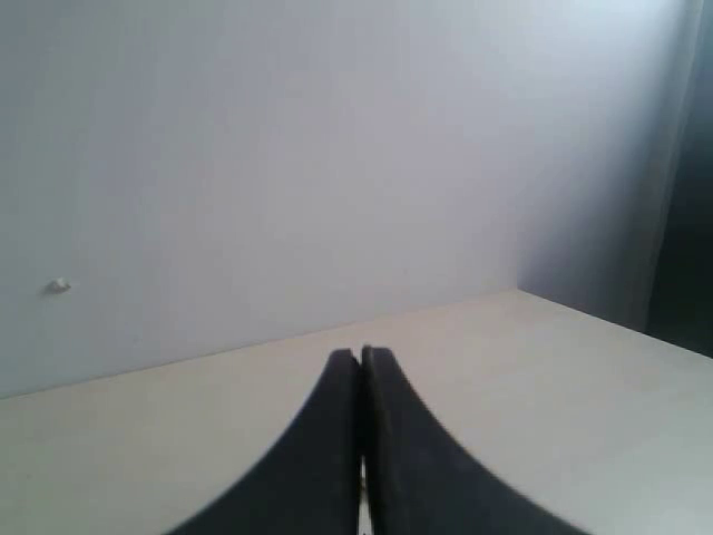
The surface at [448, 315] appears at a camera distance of 0.915 meters.
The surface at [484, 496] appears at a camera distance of 0.065 meters.
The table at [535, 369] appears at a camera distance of 0.736 meters.
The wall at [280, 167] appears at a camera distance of 0.740 meters.
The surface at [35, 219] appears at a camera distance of 0.596 meters.
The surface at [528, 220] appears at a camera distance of 1.071 meters.
